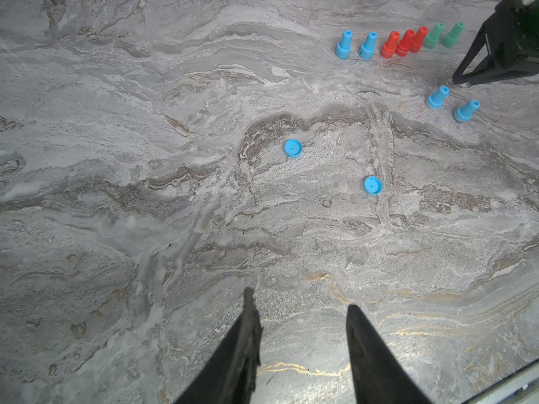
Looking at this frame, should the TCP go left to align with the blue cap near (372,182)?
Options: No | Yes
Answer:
No
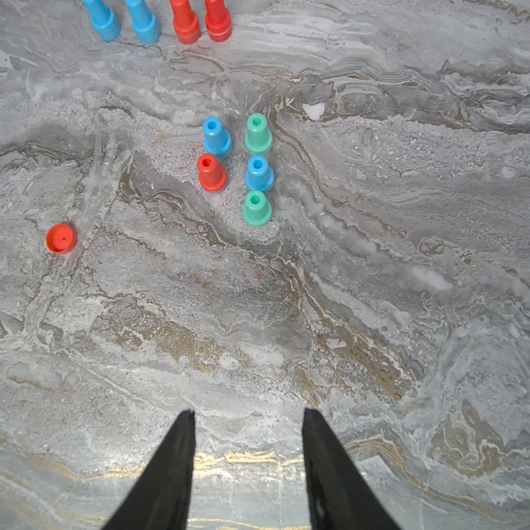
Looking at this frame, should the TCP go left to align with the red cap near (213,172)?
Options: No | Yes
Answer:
Yes
